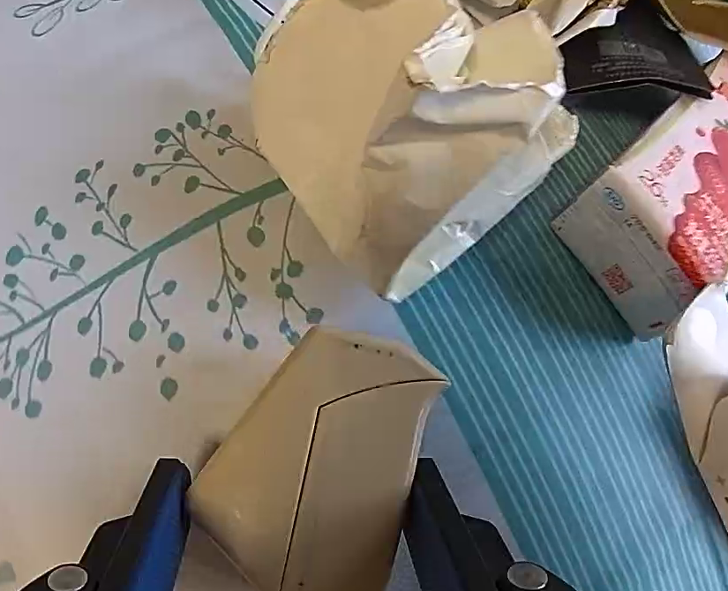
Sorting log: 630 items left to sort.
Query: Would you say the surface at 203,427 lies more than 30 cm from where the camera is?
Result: No
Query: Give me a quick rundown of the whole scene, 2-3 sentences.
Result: A gripper with two dark fingers is over a tablecloth that has a green leafy branch print on one side and teal stripes on the other. It has a folded beige piece of packaging between its fingers, with a larger crumpled beige and white one just beyond. A pink and white carton with strawberry-like artwork, a black packet and other bits of packaging are off to the right.
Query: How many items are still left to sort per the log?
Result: 630 items
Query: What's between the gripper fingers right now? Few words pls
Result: A folded beige piece of packaging
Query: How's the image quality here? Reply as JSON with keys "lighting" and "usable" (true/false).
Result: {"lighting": "adequate, with soft shadows", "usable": true}
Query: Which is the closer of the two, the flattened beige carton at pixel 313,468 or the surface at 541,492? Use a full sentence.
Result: For the flattened beige carton at pixel 313,468 versus the surface at 541,492, closer to the camera is the flattened beige carton at pixel 313,468.
